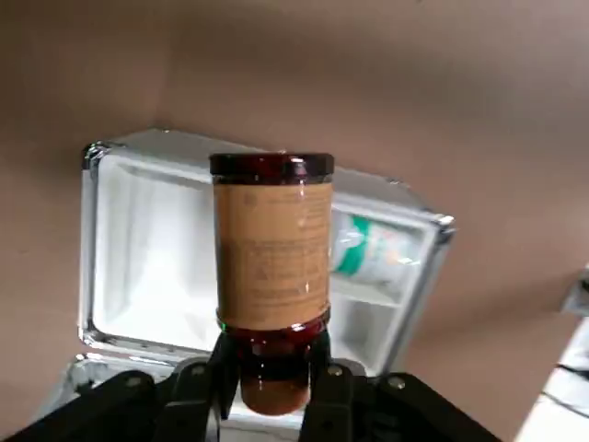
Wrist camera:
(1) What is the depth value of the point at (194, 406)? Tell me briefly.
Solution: It's about 3.4 in away.
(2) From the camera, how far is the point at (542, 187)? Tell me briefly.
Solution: Close to 14.2 in.
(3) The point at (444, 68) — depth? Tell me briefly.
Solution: Roughly 12.6 in from the viewpoint.
